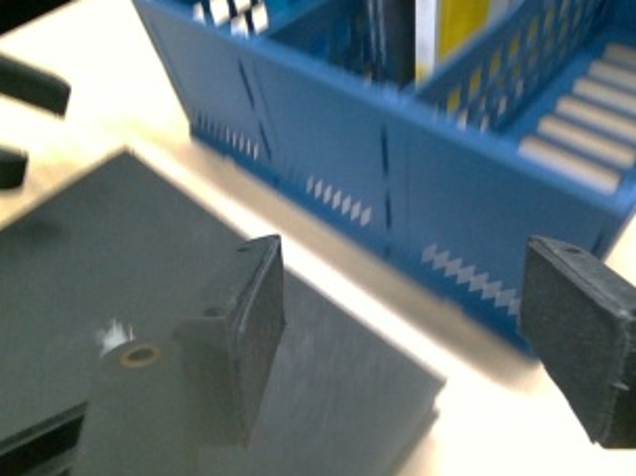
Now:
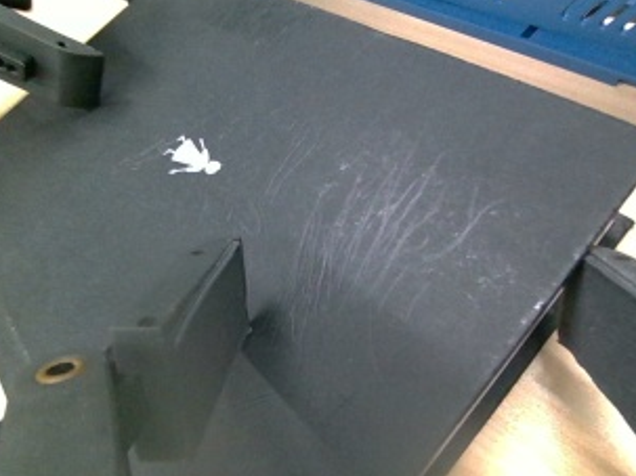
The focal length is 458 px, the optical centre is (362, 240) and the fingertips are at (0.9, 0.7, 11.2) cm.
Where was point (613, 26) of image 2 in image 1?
[437, 270]
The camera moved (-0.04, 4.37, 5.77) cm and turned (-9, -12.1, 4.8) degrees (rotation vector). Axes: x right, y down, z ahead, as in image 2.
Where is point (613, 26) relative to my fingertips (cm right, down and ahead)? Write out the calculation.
Match in image 1: (437, 270)
Lens distortion: small
Without the rotation = (437, 270) rotated by (9, 12.1, -4.8) degrees = (541, 186)
Shift in y = 186 - 26 = 160 px
Pixels from centre = 186 - 240 = -54 px
Depth = (focal length * move down - pixels from centre * move ahead) / shift = (458 * 4.37 - (-54) * 5.77) / 160 = (2001.46 - (-311.58)) / 160 = 2313.04 / 160 = 14.5 cm
Right of the camera = (x - centre x) * depth / focal length = (613 - 362) * 14.5 / 458 = 7.9 cm
Down from the camera = (y - centre y) * depth / focal length = (26 - 240) * 14.5 / 458 = -6.8 cm
From the fingertips = (right, down, depth) - fingertips = (7.9, -6.8, 14.5) - (0.9, 0.7, 11.2) = (7.0, -7.5, 3.3) cm
If I closed now, would that point be between the fingertips? no
